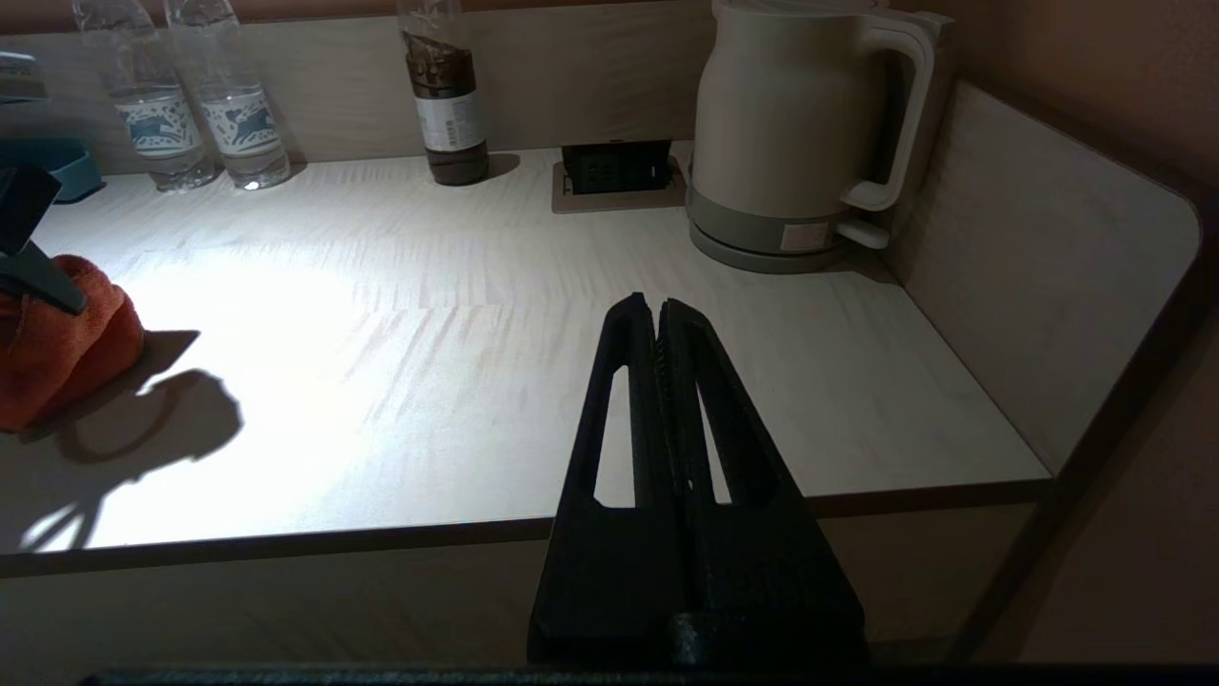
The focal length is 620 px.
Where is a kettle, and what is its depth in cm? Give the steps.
Pixel: (789, 115)
Endpoints: (696, 123), (928, 147)
Apparent span = sqrt((928 - 696)**2 + (147 - 123)**2) = 233 px
True span ~ 17.0 cm
Depth = focal length * true span / apparent span = 620 * 17.0 / 233 = 45.2 cm
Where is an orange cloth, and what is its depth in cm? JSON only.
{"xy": [65, 353], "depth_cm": 37.1}
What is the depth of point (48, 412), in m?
0.389
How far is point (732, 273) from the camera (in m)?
0.498
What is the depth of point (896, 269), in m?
0.476
